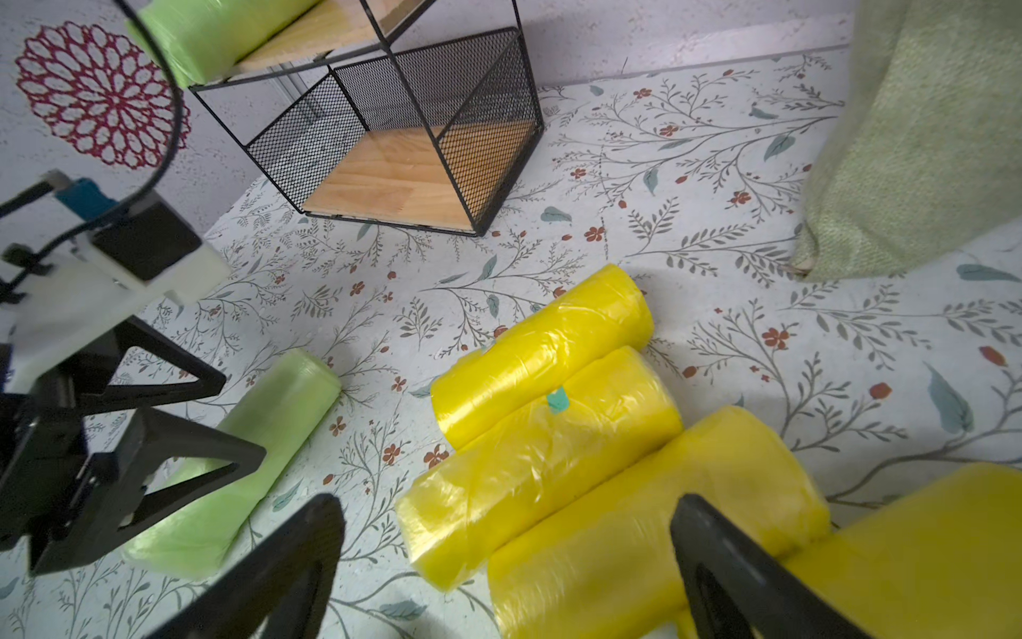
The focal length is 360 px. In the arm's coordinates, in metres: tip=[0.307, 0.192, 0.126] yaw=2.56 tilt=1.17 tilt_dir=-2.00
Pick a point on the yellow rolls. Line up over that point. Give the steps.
Yellow rolls: pixel (542, 354)
Going straight down, the gripper lands at: (564, 552)
Offset right in the picture ≈ -0.004 m
Offset up in the picture ≈ 0.090 m
Picture right, in the arm's axes = (cos(yaw), sin(yaw)) = (cos(2.56), sin(2.56)) = (-0.836, 0.549)
Picture up, in the arm's axes = (-sin(yaw), cos(yaw)) = (-0.549, -0.836)
Move = offset right · picture right + offset up · picture up = -0.004 · (-0.836, 0.549) + 0.090 · (-0.549, -0.836) = (-0.046, -0.077) m
New position = tip + move = (0.307, 0.192) + (-0.046, -0.077) = (0.261, 0.115) m
Length of the move = √((-0.046)² + (-0.077)²) = 0.090 m
Lined up already (within 0.02 m)? 0.090 ≥ 0.02, so no
